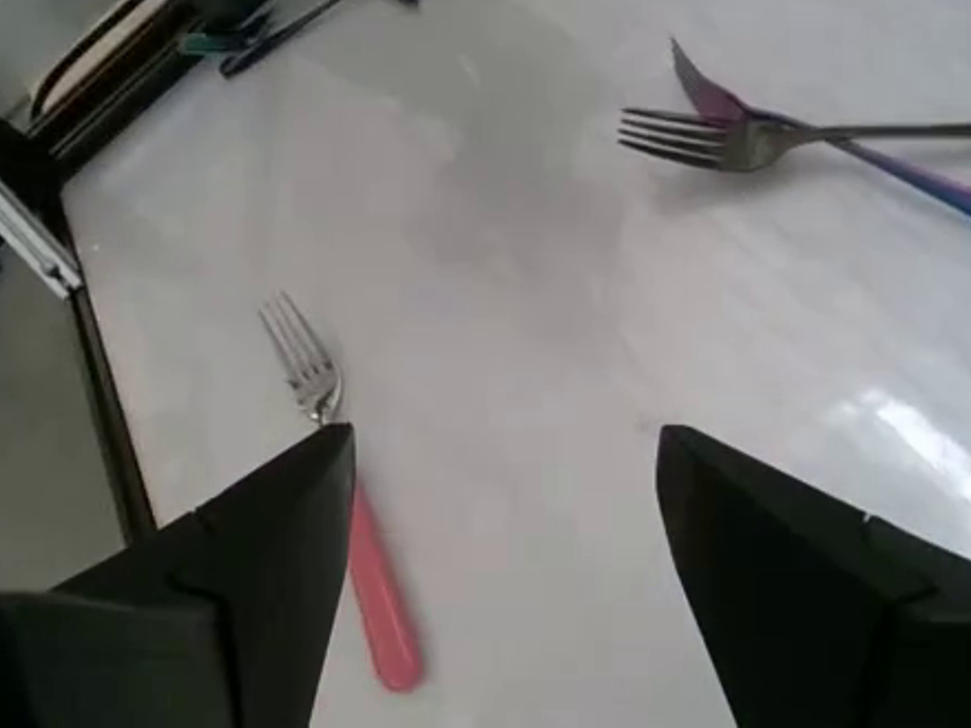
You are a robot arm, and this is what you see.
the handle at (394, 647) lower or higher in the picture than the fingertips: Lower.
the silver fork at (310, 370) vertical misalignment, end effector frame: 9.5 centimeters down.
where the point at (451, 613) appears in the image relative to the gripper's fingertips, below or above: Below.
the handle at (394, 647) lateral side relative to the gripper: Left.
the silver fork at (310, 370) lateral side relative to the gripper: Left.
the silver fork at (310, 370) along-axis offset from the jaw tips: 25.1 centimeters.
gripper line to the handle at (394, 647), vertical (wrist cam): 16.5 centimeters down.
